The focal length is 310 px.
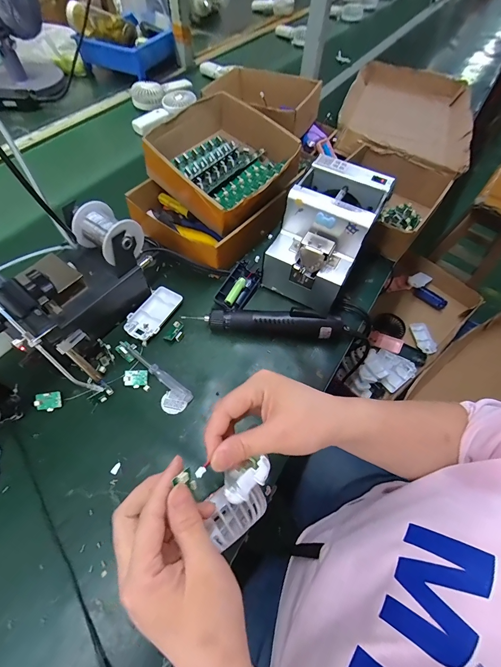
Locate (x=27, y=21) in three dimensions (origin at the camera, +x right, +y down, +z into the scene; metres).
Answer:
(-0.543, -0.762, 0.749)

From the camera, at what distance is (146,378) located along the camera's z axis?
0.42m

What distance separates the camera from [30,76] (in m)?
0.85

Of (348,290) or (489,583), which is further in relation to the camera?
(348,290)

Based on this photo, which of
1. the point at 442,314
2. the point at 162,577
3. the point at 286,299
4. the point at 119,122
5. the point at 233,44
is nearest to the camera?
the point at 162,577

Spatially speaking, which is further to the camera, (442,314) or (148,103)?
(442,314)

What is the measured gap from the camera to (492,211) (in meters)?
0.99

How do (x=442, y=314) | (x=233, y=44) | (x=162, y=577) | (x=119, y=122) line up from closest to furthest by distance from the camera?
(x=162, y=577) < (x=119, y=122) < (x=442, y=314) < (x=233, y=44)

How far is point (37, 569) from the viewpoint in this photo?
0.31 m

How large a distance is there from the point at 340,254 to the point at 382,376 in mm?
426

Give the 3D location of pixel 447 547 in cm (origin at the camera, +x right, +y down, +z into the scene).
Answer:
(14.6, 15.9, 22.7)

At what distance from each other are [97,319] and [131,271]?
0.09 metres

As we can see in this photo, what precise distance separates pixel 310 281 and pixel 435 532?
1.042ft

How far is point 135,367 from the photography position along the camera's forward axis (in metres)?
0.43

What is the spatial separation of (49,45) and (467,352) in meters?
1.49

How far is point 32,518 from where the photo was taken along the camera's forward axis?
0.34 m

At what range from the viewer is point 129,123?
788 millimetres

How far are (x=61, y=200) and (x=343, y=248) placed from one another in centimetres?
71.3

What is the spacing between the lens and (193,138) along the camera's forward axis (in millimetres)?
606

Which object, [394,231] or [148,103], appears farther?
[148,103]

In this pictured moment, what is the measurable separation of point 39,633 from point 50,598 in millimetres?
25

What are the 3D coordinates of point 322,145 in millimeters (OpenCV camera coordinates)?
(152, -394, 643)

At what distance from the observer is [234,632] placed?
19.7cm
